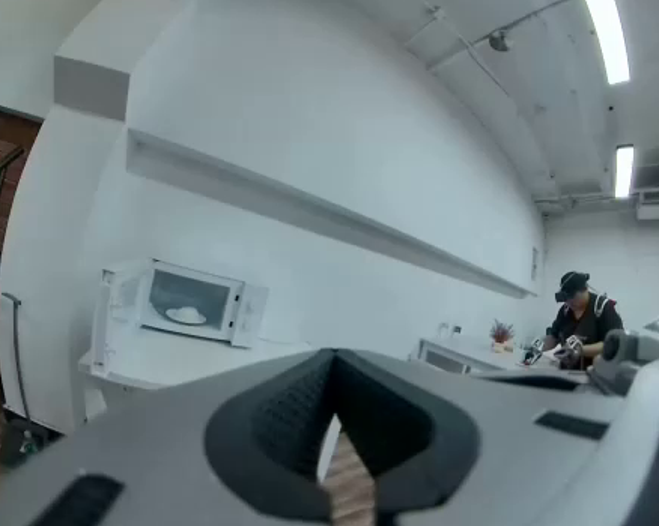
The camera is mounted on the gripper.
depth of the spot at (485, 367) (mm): 1306
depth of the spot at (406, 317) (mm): 1658
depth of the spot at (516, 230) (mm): 2496
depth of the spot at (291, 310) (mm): 1223
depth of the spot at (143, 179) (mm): 843
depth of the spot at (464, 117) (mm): 1802
